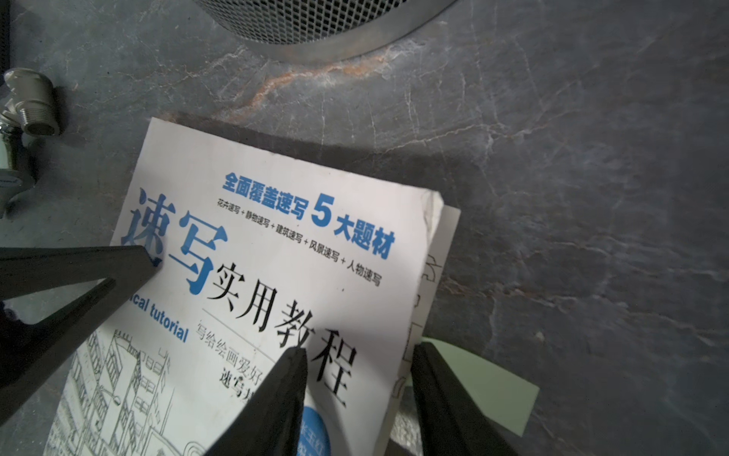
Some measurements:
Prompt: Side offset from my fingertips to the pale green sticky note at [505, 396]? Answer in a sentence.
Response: With respect to the gripper tips, the lateral displacement of the pale green sticky note at [505, 396] is 5.6 cm right.

